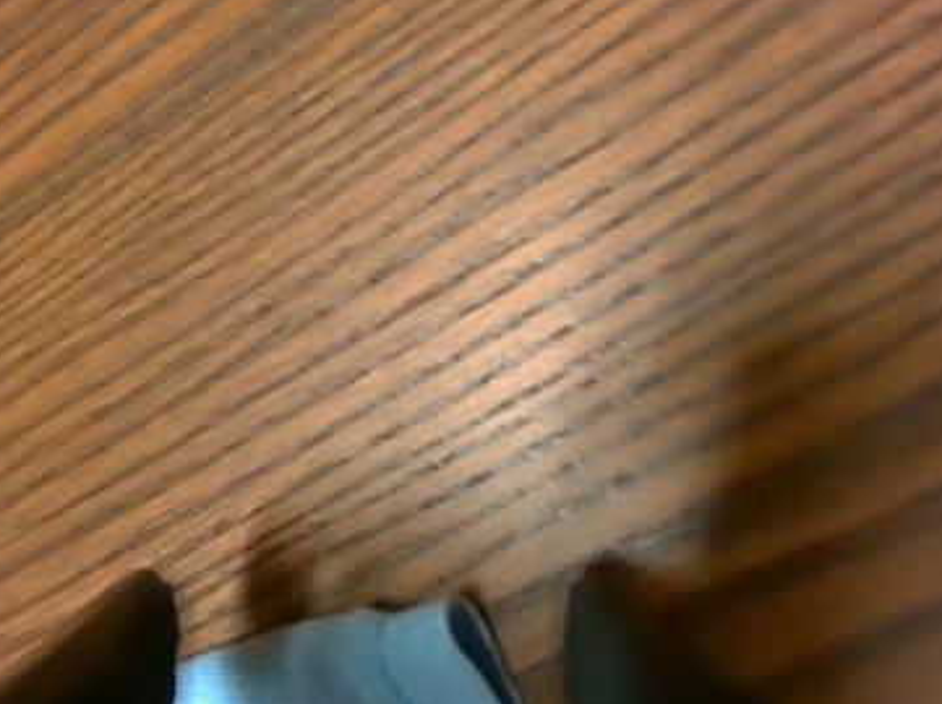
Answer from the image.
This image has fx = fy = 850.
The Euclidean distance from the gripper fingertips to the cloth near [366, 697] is 16 mm.
